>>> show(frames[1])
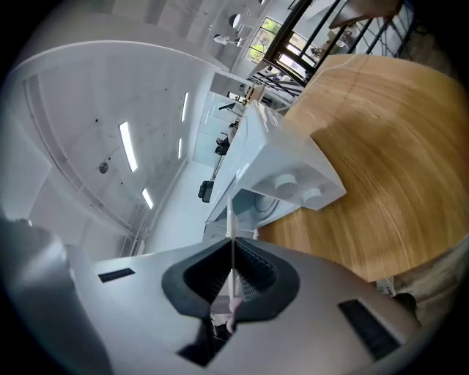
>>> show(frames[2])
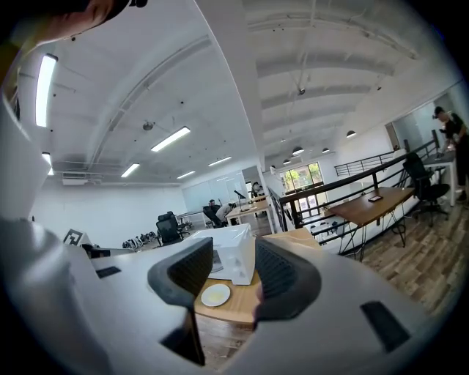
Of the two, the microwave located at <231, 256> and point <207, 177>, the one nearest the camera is the microwave located at <231, 256>.
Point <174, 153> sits 15.1ft from the camera.
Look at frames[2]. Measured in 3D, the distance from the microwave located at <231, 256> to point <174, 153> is 17.3ft.
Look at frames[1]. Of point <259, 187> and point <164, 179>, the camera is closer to point <259, 187>.
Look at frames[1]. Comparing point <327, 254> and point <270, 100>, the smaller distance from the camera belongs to point <327, 254>.
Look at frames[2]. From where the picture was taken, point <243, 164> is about 19.4ft away.
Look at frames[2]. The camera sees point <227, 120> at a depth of 11.4ft.
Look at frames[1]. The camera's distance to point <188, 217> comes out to 16.5ft.
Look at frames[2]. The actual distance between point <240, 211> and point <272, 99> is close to 11.4ft.
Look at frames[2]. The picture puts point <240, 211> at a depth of 8.4ft.
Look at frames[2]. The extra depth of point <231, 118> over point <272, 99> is 1.8ft.
